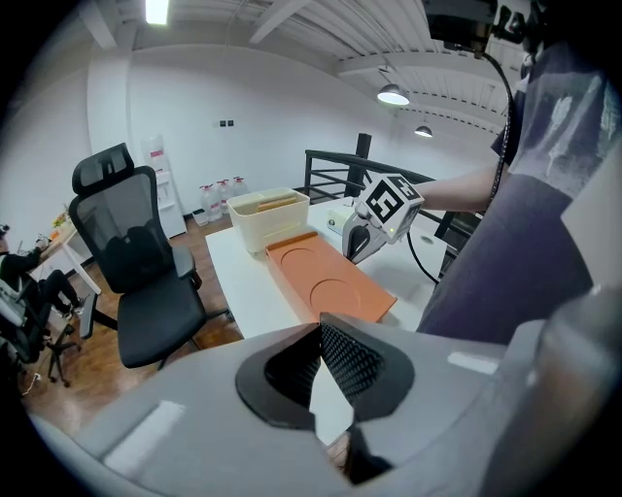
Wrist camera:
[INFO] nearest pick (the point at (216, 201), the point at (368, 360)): The point at (368, 360).
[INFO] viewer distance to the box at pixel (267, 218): 34 centimetres.
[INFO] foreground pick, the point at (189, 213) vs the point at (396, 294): The point at (396, 294).
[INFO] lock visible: No.
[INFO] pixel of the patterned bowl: No patterned bowl in this image.
